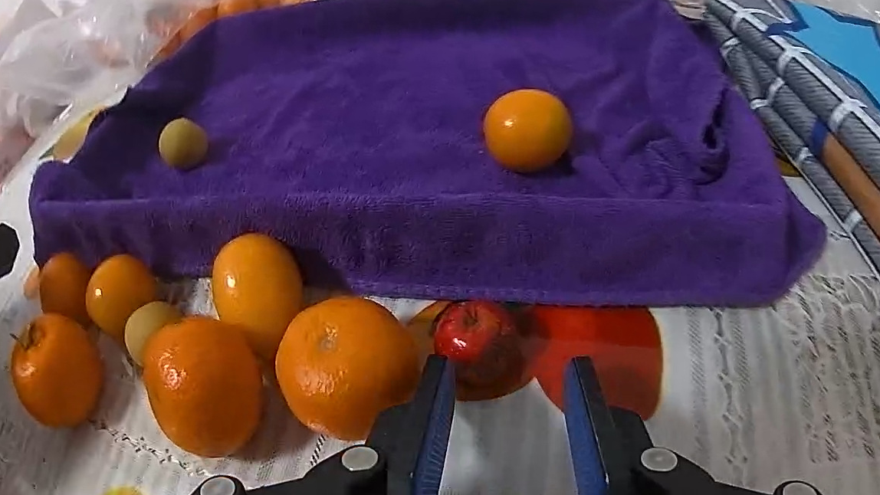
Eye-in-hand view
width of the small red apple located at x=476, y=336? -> The real-world width of the small red apple located at x=476, y=336 is close to 2.4 cm.
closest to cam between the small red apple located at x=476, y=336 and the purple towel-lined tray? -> In the comparison between the small red apple located at x=476, y=336 and the purple towel-lined tray, the closer to the camera is the small red apple.
